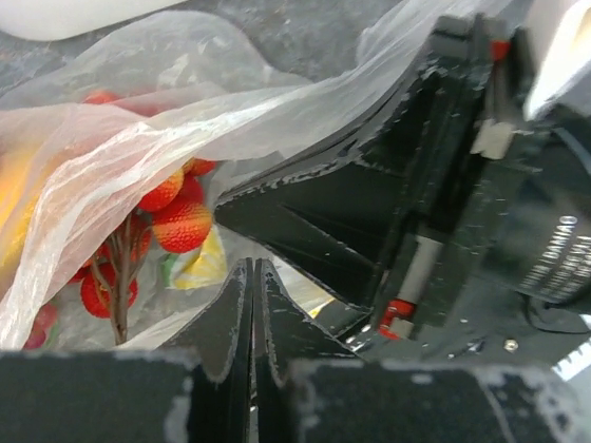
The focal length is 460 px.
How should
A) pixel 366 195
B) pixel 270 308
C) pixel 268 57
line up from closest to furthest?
pixel 270 308 < pixel 366 195 < pixel 268 57

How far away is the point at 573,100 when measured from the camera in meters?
0.382

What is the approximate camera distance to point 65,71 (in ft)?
1.016

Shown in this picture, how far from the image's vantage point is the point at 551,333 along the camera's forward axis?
1.215 feet

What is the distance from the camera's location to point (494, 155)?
115 millimetres

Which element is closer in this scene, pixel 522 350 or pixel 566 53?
pixel 566 53

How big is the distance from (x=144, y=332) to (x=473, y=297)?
251 mm

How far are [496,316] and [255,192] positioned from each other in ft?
0.867

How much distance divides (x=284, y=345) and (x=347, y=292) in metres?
0.100

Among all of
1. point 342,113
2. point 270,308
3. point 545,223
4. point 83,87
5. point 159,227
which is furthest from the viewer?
point 83,87

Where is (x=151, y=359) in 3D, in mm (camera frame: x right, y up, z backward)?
(-11, -10, -33)

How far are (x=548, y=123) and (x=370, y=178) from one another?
0.052m

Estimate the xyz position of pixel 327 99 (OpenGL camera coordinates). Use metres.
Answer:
(0.013, 0.050, -0.188)

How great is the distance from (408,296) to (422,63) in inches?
2.99

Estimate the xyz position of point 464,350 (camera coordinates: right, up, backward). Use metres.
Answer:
(0.129, -0.099, -0.362)

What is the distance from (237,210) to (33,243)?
0.084 meters

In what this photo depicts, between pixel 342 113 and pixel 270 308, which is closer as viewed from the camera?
pixel 270 308

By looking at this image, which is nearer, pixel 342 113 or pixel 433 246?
pixel 433 246

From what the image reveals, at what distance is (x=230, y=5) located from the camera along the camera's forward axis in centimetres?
34.1

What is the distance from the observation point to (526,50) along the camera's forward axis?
0.427 ft

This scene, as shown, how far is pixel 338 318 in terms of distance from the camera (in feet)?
1.157

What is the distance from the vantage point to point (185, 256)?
0.330 m

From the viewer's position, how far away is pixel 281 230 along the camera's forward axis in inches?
7.32
